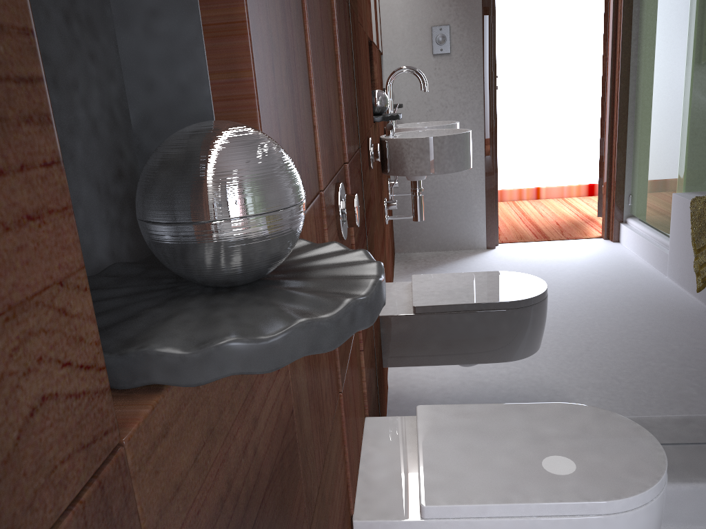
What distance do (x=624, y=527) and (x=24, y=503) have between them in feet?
3.31

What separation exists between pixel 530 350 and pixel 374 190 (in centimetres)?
57

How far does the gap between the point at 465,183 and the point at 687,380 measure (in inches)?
30.0

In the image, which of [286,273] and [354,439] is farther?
[354,439]

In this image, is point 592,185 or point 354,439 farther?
point 592,185

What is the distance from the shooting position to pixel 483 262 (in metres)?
1.50

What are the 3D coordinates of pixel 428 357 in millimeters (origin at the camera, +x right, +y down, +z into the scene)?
(196, 242, 1587)

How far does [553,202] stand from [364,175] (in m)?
0.45

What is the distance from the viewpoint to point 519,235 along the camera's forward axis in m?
1.48

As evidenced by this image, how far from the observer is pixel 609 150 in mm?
1404

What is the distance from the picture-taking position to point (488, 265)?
150 cm

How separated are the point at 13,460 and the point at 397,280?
53.6 inches

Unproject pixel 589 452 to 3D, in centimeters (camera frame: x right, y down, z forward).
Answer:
(42, 33, 108)

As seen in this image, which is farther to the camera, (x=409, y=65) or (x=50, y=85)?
(x=409, y=65)

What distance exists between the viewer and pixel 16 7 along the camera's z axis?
20 centimetres

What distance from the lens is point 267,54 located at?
0.57 m

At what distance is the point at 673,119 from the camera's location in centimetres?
137

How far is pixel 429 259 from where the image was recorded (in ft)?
4.96

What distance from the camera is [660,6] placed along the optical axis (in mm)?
1312

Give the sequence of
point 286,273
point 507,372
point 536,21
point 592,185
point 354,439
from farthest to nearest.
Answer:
point 507,372, point 592,185, point 536,21, point 354,439, point 286,273

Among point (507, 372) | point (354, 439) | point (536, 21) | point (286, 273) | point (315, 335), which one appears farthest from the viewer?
point (507, 372)

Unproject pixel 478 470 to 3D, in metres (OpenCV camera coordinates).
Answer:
(0.22, 0.36, 1.06)

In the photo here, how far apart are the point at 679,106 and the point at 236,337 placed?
138 centimetres
